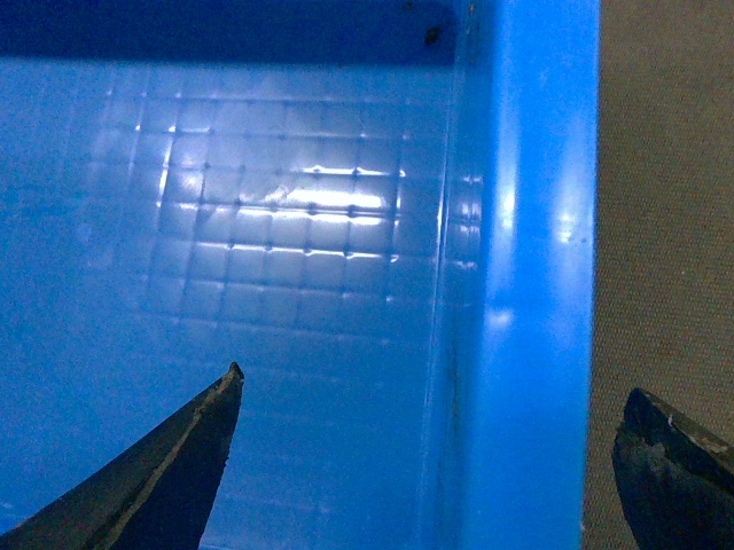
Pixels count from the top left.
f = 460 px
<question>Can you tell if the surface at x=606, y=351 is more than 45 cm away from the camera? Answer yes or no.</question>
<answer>no</answer>
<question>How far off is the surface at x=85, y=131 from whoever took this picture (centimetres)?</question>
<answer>26.2 cm from the camera.</answer>
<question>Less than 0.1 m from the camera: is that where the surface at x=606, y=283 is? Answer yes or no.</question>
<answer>no</answer>
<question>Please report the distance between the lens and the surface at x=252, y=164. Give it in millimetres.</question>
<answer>Estimated at 245 mm.</answer>
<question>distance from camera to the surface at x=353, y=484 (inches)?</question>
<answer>Looks like 8.4 in.</answer>
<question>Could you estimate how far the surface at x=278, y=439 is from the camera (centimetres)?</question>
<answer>22.0 cm, roughly.</answer>
